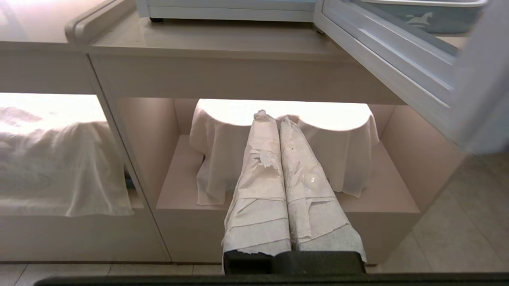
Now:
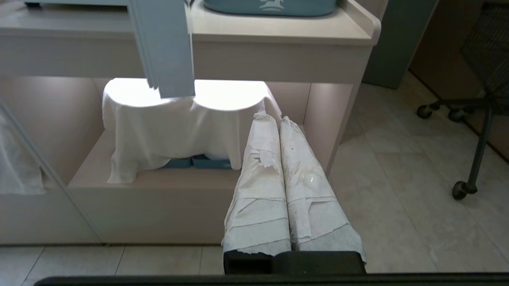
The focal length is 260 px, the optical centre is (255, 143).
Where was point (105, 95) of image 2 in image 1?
[199, 113]
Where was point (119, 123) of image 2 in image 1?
[218, 141]
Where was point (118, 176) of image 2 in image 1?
[206, 197]
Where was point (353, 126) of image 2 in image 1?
hidden
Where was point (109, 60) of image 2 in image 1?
[253, 82]
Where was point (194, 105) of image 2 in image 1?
[300, 124]
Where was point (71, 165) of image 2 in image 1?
[158, 184]
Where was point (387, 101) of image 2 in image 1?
hidden
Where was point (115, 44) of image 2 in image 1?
[266, 65]
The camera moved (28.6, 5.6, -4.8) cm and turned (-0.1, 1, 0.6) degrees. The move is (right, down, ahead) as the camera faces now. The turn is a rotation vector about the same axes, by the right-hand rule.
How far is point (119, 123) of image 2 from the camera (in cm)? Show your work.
Match in image 1: (218, 141)
Lens distortion: small
Corrected for the turn = (218, 141) rotated by (0.1, -1, -0.6) degrees = (213, 141)
Parallax in x = 213 - 119 = 94 px
Pixels from centre = 213 - 255 = -42 px
Depth = (focal length · move right - pixels from centre · move ahead) / parallax = (260 · 28.6 - (-42) · (-4.8)) / 94 = (7436 - 201.6) / 94 = 7234.4 / 94 = 77.0 cm
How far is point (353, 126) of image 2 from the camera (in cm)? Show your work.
Match in image 1: hidden, so can't triangulate
Depth by eye ≈ 170.9 cm
